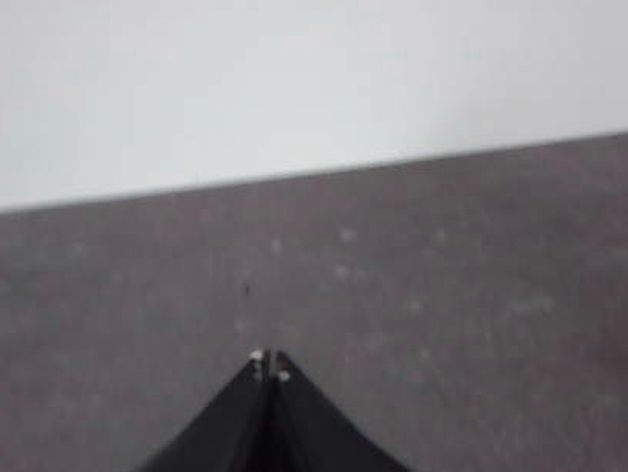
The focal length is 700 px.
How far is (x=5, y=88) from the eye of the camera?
72.1 cm

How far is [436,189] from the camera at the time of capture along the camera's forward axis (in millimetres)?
721

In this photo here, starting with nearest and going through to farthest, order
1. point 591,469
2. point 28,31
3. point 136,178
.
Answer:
point 591,469 → point 28,31 → point 136,178

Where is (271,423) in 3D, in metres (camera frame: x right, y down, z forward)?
(-0.007, 0.030, 0.113)

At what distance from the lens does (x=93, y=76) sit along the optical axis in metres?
0.729

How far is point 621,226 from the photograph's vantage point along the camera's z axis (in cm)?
60.2

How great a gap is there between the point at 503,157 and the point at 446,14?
16.8 centimetres

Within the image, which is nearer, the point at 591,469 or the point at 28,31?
the point at 591,469

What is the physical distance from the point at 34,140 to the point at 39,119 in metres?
0.023

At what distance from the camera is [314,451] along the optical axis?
93 millimetres

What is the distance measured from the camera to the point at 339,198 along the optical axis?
2.347 ft

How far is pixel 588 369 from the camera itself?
0.423 m

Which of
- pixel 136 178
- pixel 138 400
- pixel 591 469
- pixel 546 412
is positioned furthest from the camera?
pixel 136 178

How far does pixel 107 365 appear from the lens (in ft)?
1.511

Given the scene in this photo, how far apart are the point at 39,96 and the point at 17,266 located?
20.6 cm

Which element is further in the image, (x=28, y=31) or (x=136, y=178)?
(x=136, y=178)

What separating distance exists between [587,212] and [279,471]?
0.582 meters

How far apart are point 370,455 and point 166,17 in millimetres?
693

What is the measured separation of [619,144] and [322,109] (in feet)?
1.075

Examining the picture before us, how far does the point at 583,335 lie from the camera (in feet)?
1.498

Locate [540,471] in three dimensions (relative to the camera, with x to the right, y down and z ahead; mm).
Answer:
(109, 114, 349)

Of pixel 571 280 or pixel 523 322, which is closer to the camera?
pixel 523 322

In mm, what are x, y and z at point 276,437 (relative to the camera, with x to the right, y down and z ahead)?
(-6, 32, 111)
